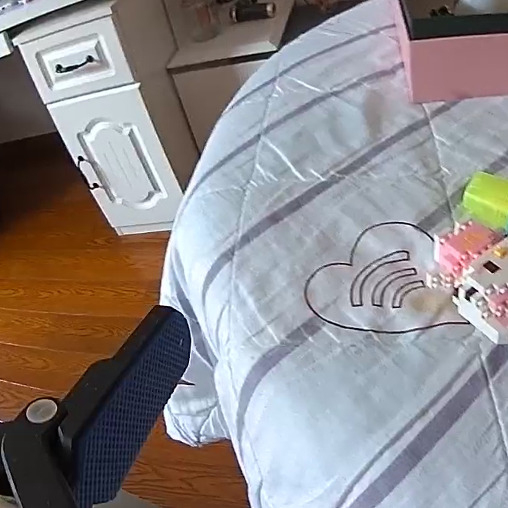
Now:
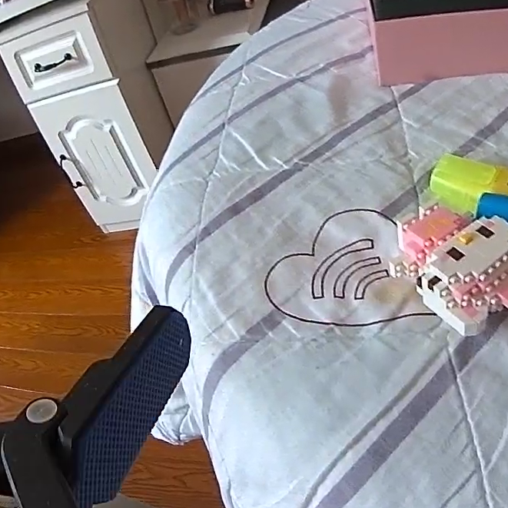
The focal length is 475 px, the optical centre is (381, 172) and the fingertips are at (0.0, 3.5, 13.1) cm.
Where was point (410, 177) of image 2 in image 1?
[443, 193]
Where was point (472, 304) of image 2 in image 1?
[505, 314]
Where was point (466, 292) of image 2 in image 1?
[500, 303]
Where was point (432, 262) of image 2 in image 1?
[469, 273]
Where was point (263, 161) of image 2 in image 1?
[300, 173]
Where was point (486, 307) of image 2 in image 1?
out of view
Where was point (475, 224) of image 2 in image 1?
out of view
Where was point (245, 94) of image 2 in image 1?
[279, 105]
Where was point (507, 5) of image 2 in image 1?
out of view
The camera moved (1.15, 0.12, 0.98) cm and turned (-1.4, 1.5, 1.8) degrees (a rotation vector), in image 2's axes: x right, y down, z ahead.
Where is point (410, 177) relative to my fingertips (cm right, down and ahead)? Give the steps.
Match in image 1: (443, 193)
Lens distortion: small
Corrected for the turn = (443, 193) rotated by (1.4, -1.5, -1.8) degrees = (431, 180)
Shift in x = 431 - 410 = 21 px
Pixels from centre = 431 - 381 = 50 px
Depth = (focal length * move right - pixels from centre * move ahead) / shift = (475 * 1.15 - 50 * 0.98) / 21 = (546.25 - 49) / 21 = 497.25 / 21 = 23.7 cm
Right of the camera = (x - centre x) * depth / focal length = (410 - 381) * 23.7 / 475 = 1.4 cm
Down from the camera = (y - centre y) * depth / focal length = (177 - 172) * 23.7 / 475 = 0.2 cm
Offset = (right, down, depth) - fingertips = (1.4, 0.2, 23.7) - (0.0, 3.5, 13.1) = (1.4, -3.3, 10.6) cm
Between the fingers? no
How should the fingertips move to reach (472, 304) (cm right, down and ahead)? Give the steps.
Match in image 1: (505, 314)
Lens distortion: too large to triangulate
Depth ~ 15.5 cm
Right of the camera ~ 3.1 cm
Down from the camera ~ 4.5 cm
Offset = (right, down, depth) - fingertips = (3.1, 4.5, 15.5) - (0.0, 3.5, 13.1) = (3.1, 1.0, 2.4) cm
Between the fingers? no
